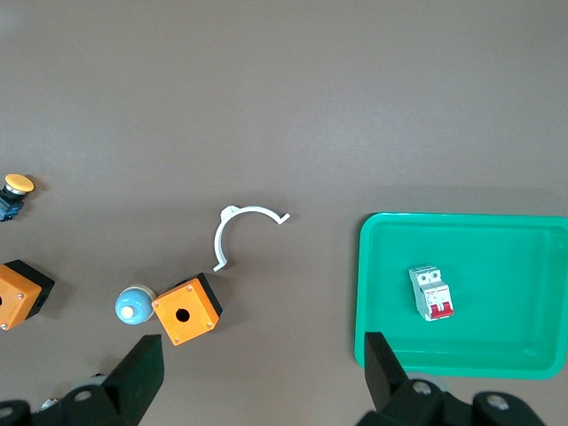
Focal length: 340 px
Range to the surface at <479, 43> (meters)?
It's about 0.511 meters away.
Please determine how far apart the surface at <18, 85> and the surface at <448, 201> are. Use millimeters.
I'd say 721 millimeters.
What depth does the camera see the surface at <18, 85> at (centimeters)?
55.4 centimeters, roughly.
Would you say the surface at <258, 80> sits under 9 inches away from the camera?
no
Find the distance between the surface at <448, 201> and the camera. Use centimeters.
54.5 centimeters from the camera.
